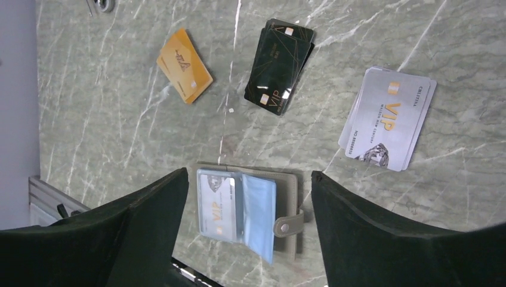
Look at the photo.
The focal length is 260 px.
What is the maximum extent of the black card near <285, 50>? Tell me briefly.
Answer: I'd put the black card near <285, 50> at 3.3 inches.
